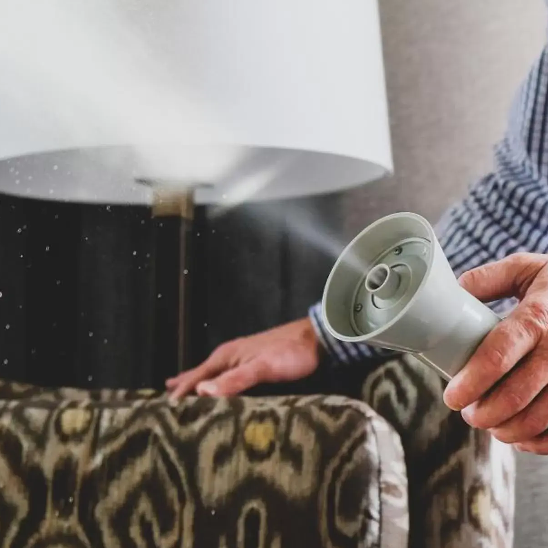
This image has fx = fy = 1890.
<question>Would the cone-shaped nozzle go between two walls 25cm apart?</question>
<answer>yes</answer>
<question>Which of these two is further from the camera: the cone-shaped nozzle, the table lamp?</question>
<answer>table lamp</answer>
